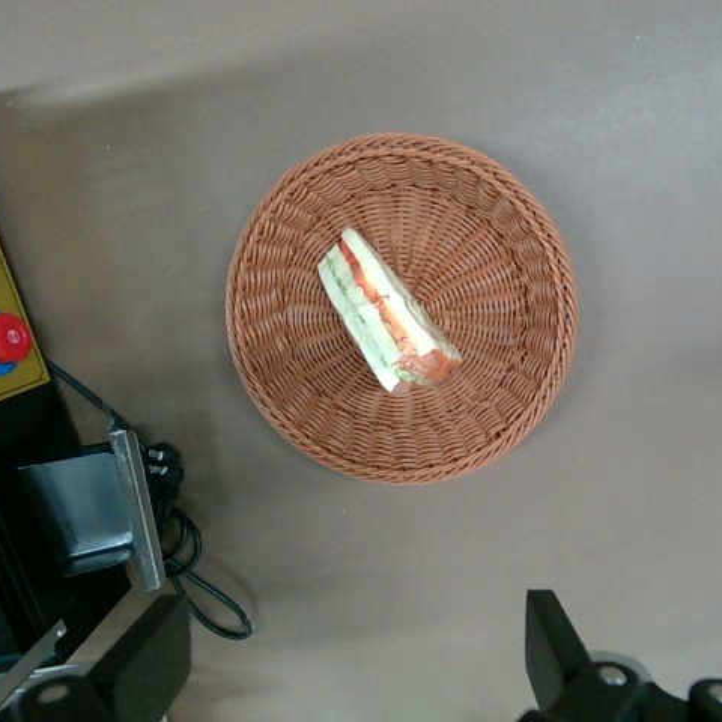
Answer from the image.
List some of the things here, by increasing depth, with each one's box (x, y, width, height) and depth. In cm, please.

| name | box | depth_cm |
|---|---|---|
| wrapped sandwich | [319, 229, 143, 164] | 42.4 |
| brown wicker basket | [227, 134, 349, 349] | 50.9 |

